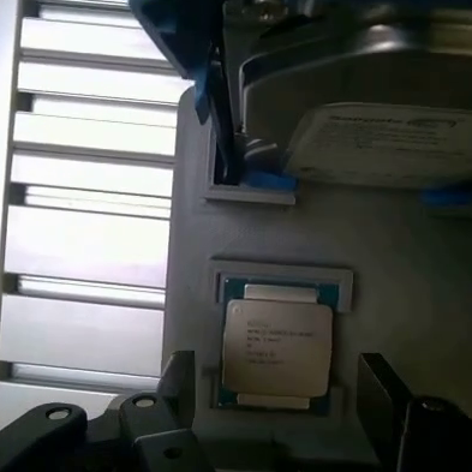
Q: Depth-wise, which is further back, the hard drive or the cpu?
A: It would be the cpu.
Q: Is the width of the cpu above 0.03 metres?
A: yes
